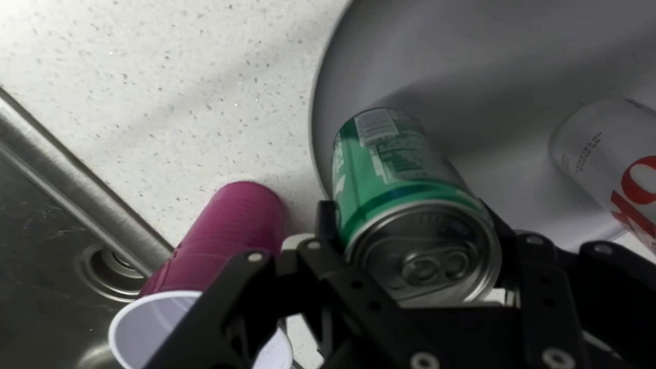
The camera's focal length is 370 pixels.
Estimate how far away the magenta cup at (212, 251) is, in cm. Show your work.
Physical size ≈ 13.3 cm
Edge pixels: (108, 339), (277, 197)
Size in pixels = √((277 − 108)² + (339 − 197)²) = 221 px
Depth = focal length × physical size ÷ size in pixels = 370 × 13.3 ÷ 221 = 22.3 cm
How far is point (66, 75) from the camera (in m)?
0.233
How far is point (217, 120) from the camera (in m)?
0.250
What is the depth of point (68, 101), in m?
0.242
